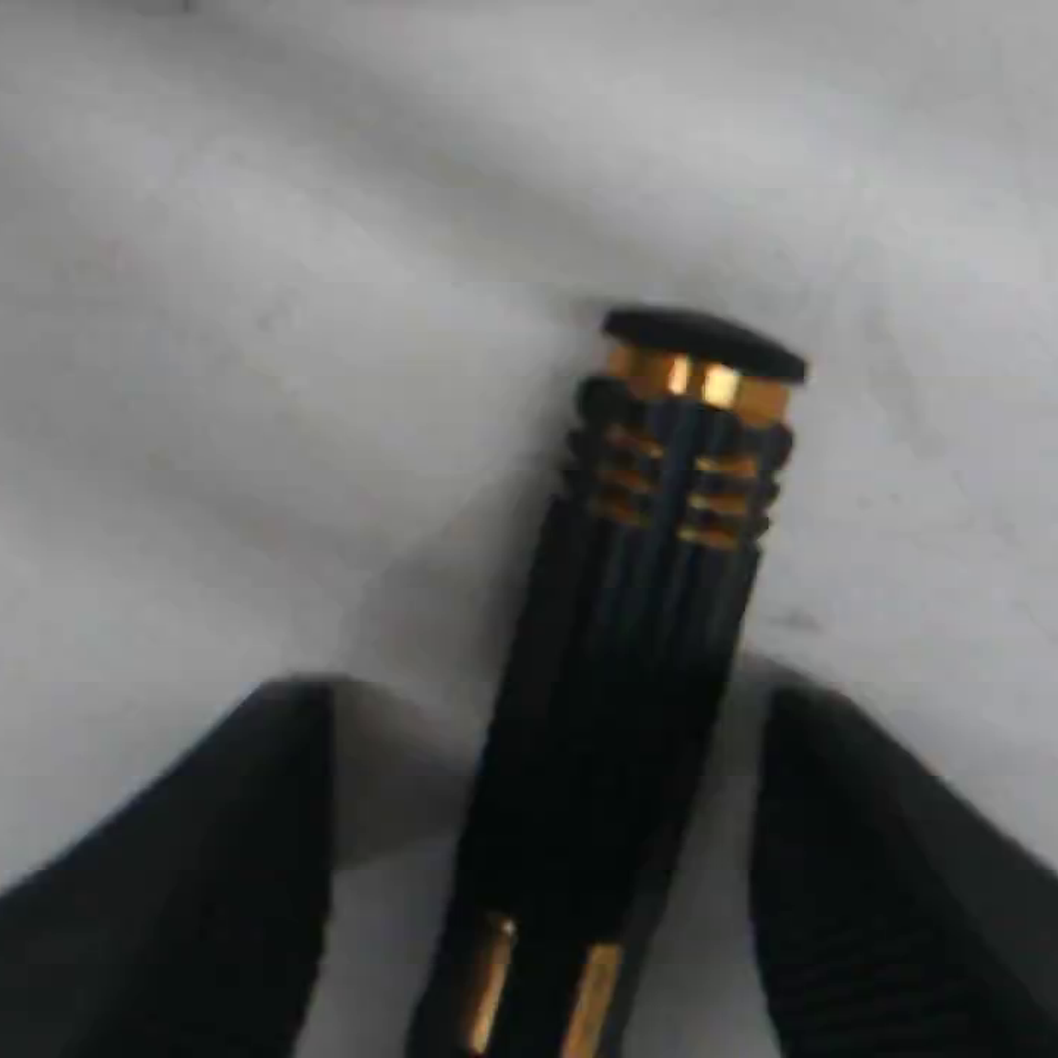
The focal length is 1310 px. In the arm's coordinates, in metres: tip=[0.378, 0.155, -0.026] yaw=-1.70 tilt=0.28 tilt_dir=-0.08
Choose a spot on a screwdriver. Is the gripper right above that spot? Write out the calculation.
Screwdriver: at (654, 588)
Where the gripper would land: (546, 785)
Offset right in the image ≈ 0.008 m
Offset up in the image ≈ 0.021 m
Image right, in the arm's axes = (cos(yaw), sin(yaw)) = (cos(-1.70), sin(-1.70)) = (-0.129, -0.992)
Image up, in the arm's axes = (-sin(yaw), cos(yaw)) = (0.992, -0.129)
Move = offset right × image right + offset up × image up = 0.008 × (-0.129, -0.992) + 0.021 × (0.992, -0.129) = (0.020, -0.011) m
Goal = tip + move = (0.378, 0.155) + (0.020, -0.011) = (0.398, 0.144) m
Distance to move = √(0.020² + (-0.011)²) = 0.023 m
Lined up (within 0.02 m)? 0.023 ≥ 0.02, so no
